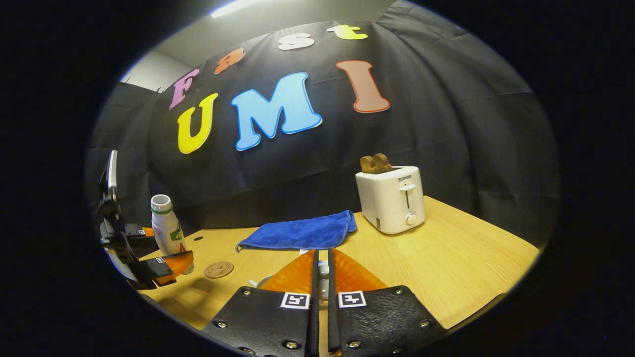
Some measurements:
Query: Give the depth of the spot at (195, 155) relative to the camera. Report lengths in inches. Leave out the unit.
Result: 24.2
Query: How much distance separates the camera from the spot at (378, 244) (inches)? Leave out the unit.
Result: 12.3
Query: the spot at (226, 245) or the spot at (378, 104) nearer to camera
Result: spot at (226, 245)
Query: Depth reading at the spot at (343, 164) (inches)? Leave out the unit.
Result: 22.8
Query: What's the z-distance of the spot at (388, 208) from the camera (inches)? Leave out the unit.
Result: 12.8
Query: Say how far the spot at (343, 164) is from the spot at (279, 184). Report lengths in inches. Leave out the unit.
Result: 10.1
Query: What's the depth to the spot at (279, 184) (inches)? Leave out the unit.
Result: 23.6
